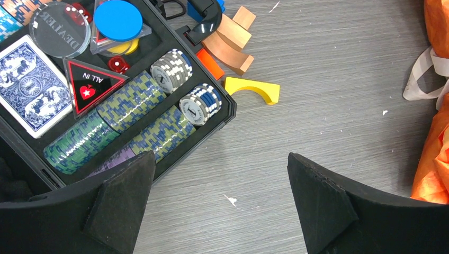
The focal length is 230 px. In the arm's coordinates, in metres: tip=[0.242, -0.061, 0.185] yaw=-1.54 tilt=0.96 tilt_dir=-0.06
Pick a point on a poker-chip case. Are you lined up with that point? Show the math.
Poker-chip case: pixel (162, 41)
Spot straight below the gripper: (204, 151)
Gap right in the picture ≈ -0.054 m
Gap up in the picture ≈ 0.130 m
Picture right, in the arm's axes = (cos(yaw), sin(yaw)) = (cos(-1.54), sin(-1.54)) = (0.031, -1.000)
Picture up, in the arm's axes = (-sin(yaw), cos(yaw)) = (1.000, 0.031)
Move = gap right × picture right + gap up × picture up = -0.054 × (0.031, -1.000) + 0.130 × (1.000, 0.031) = (0.128, 0.058) m
Goal = tip + move = (0.242, -0.061) + (0.128, 0.058) = (0.370, -0.003) m
Distance to move = √(0.128² + 0.058²) = 0.141 m
Lined up (within 0.02 m)? 0.141 ≥ 0.02, so no
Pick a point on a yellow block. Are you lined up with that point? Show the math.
Yellow block: pixel (268, 90)
Spot straight below the gripper: (204, 151)
Gap right in the picture ≈ 0.085 m
Gap up in the picture ≈ 0.083 m
Picture right, in the arm's axes = (cos(yaw), sin(yaw)) = (cos(-1.54), sin(-1.54)) = (0.031, -1.000)
Picture up, in the arm's axes = (-sin(yaw), cos(yaw)) = (1.000, 0.031)
Move = gap right × picture right + gap up × picture up = 0.085 × (0.031, -1.000) + 0.083 × (1.000, 0.031) = (0.086, -0.082) m
Goal = tip + move = (0.242, -0.061) + (0.086, -0.082) = (0.328, -0.143) m
Distance to move = √(0.086² + (-0.082)²) = 0.119 m
Lined up (within 0.02 m)? 0.119 ≥ 0.02, so no
